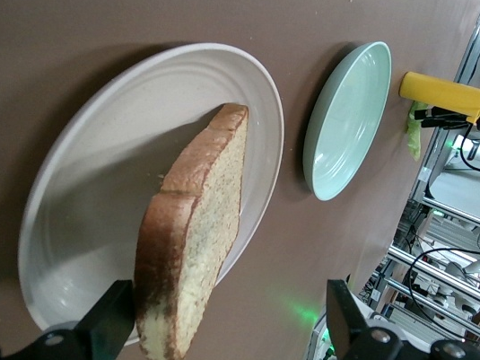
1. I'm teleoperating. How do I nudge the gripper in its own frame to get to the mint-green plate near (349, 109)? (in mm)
132 mm right, 99 mm up, 289 mm forward
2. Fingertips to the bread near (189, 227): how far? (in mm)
about 40 mm
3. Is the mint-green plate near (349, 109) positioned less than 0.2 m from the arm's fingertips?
no
